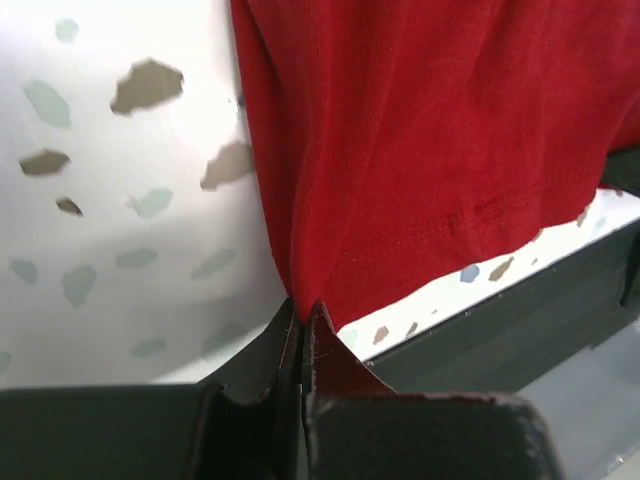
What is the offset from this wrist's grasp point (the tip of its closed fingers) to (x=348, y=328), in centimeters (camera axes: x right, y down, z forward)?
(1.8, 1.5, 3.1)

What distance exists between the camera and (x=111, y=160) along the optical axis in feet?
0.34

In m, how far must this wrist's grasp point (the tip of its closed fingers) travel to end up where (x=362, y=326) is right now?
0.05

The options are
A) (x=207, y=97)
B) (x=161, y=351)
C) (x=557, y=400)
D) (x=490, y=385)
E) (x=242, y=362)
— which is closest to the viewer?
(x=242, y=362)

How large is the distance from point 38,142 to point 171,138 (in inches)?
1.21

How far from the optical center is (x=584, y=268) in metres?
0.26

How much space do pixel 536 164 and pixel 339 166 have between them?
10.7 cm

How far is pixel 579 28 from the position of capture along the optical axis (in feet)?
0.53

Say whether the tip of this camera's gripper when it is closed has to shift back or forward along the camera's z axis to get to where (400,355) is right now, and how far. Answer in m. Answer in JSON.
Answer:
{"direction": "forward", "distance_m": 0.057}

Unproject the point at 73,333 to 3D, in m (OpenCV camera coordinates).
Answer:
(-0.078, 0.028, 0.119)

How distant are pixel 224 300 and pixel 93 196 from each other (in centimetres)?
5.5

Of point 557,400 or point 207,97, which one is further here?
point 557,400

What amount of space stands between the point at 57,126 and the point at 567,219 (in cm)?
22.5

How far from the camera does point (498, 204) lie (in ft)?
0.59

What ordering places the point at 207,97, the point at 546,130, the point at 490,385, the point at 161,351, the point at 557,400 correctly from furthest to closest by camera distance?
the point at 557,400, the point at 490,385, the point at 546,130, the point at 161,351, the point at 207,97

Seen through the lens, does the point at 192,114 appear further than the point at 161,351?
No

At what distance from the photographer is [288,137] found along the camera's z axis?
11.9 centimetres

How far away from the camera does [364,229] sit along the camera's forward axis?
0.15 metres

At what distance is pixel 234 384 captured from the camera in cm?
7.3

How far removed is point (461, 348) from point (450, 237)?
0.296 ft

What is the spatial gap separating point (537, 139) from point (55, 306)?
0.636ft

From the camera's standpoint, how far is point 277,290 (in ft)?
0.49

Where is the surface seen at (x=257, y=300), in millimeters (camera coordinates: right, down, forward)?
(-26, 22, 147)

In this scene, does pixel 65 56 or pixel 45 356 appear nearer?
pixel 65 56

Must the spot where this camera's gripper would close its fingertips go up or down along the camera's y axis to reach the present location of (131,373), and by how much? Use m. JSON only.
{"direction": "down", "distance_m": 0.021}

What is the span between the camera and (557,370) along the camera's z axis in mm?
318

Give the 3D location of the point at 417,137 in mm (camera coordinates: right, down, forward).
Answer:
(34, -39, 145)
